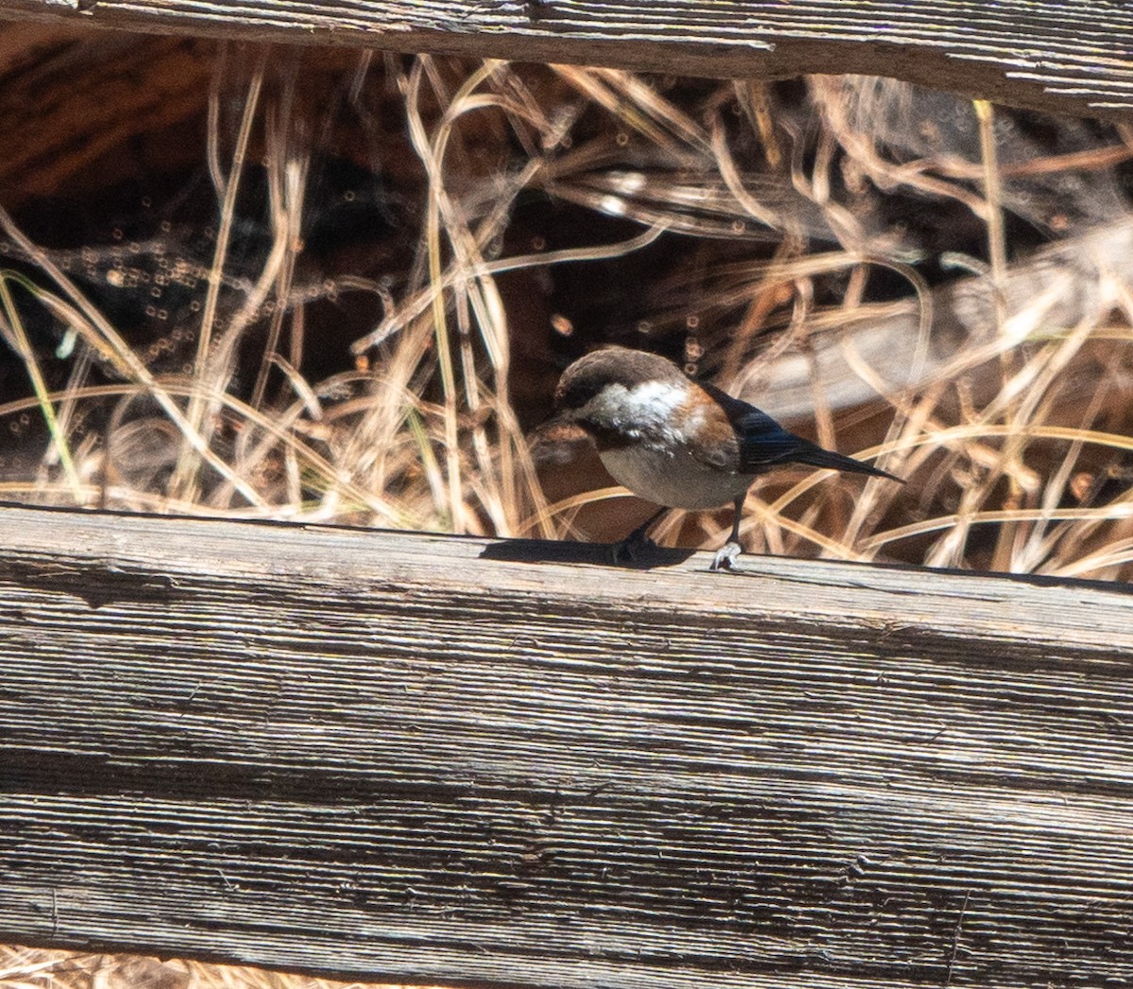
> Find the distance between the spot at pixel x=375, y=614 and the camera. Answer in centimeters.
36.4 cm from the camera.
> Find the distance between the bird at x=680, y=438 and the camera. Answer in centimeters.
54.6 cm from the camera.
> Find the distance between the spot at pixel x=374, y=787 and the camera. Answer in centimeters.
36.3 cm from the camera.
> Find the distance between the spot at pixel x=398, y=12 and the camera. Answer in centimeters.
34.9 cm from the camera.
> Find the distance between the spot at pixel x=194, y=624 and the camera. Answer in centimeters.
36.3 cm from the camera.
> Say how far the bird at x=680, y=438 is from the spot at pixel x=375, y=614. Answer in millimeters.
Roughly 197 mm.
